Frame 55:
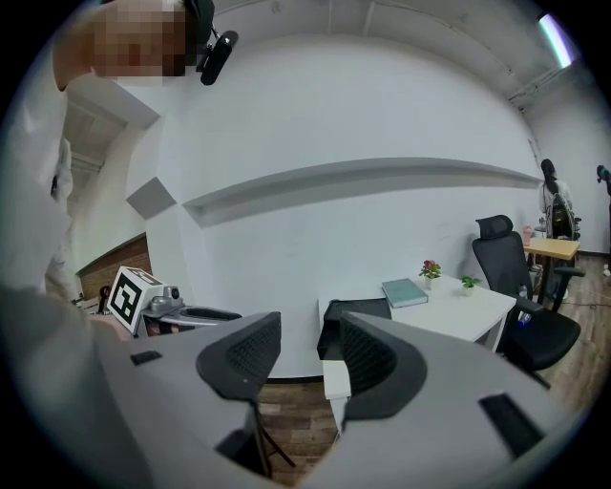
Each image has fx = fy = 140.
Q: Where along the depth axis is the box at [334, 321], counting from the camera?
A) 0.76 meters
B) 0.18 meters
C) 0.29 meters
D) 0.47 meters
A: D)
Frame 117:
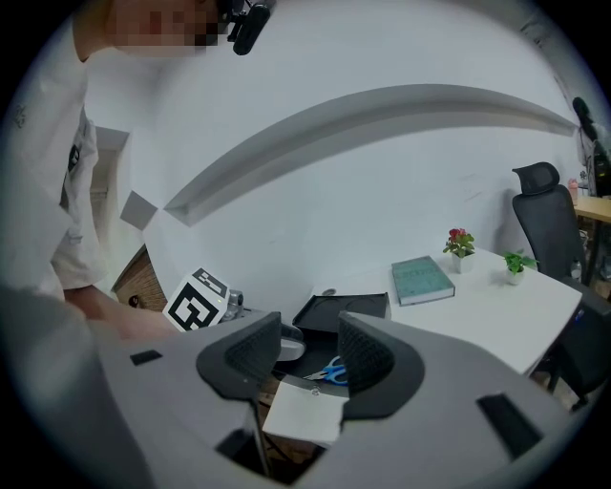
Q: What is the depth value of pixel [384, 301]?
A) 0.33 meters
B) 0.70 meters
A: A)
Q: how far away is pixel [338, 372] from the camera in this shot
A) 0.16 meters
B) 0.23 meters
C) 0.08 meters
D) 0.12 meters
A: B)
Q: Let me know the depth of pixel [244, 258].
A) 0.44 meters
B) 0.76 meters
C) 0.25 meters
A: B)
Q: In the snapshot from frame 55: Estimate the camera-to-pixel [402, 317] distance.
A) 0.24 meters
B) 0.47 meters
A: B)
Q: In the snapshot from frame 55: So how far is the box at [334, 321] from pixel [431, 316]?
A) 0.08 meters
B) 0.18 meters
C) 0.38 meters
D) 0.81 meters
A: C)
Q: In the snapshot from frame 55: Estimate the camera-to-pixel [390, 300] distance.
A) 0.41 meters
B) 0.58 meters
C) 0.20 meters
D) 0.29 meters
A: B)
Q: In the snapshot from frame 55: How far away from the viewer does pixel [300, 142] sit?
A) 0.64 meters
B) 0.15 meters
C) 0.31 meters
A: A)
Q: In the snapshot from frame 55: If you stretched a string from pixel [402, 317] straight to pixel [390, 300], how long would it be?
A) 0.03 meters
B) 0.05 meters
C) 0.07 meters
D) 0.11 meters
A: D)
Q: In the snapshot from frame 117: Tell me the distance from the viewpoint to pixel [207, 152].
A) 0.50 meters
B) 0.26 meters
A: A)
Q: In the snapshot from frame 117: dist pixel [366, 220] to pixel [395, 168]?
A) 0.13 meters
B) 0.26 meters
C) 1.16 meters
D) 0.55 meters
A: B)
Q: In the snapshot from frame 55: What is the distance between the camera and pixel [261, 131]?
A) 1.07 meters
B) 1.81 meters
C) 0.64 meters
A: C)
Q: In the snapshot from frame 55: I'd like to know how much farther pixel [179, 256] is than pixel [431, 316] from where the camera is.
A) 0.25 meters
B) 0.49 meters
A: A)
